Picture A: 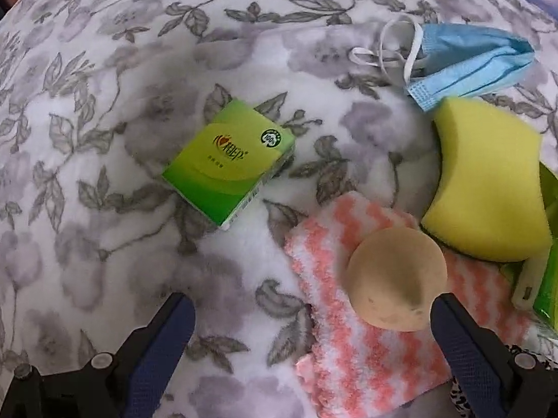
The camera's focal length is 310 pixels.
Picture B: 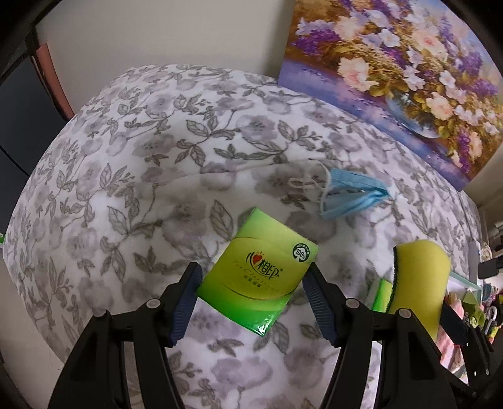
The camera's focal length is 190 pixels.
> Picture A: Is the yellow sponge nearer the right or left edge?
right
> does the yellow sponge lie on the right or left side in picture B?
right
